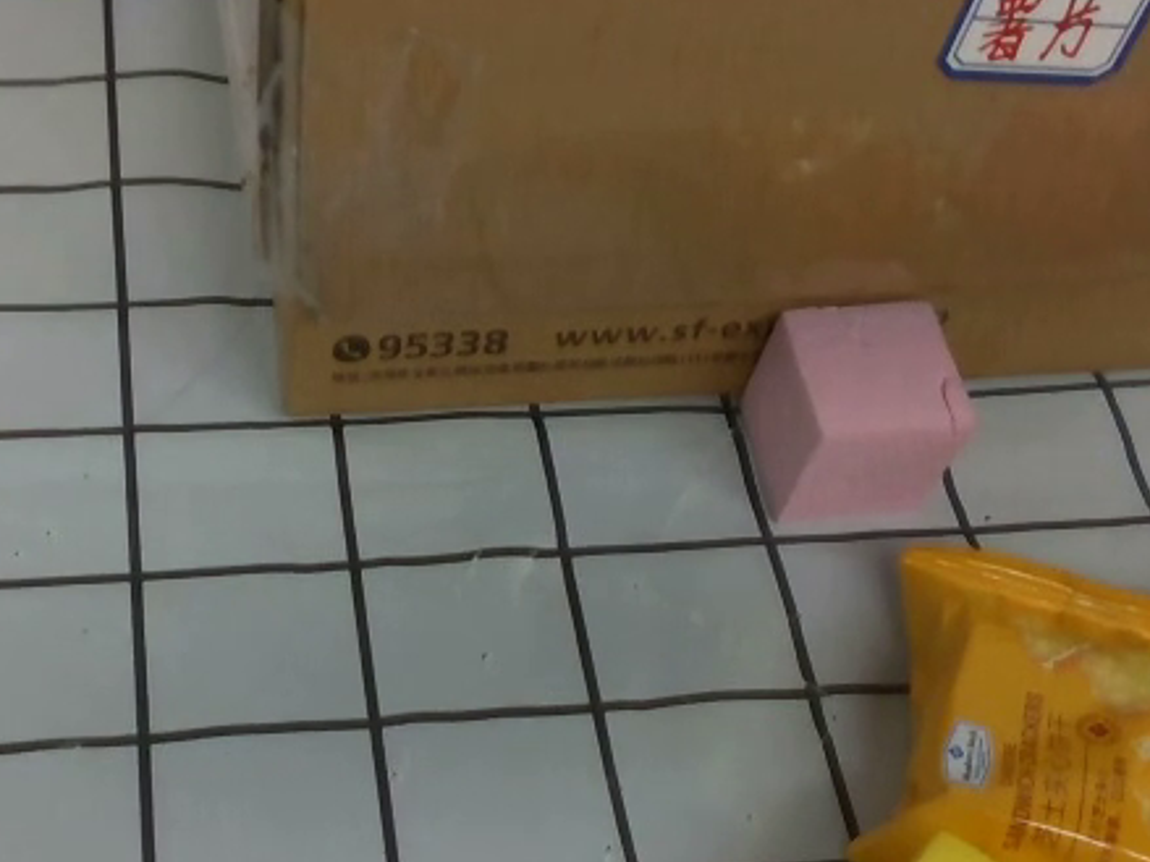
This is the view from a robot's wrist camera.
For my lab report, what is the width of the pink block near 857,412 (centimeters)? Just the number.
5.2

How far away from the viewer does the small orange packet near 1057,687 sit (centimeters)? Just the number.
33.5

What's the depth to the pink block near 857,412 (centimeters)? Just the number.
36.1

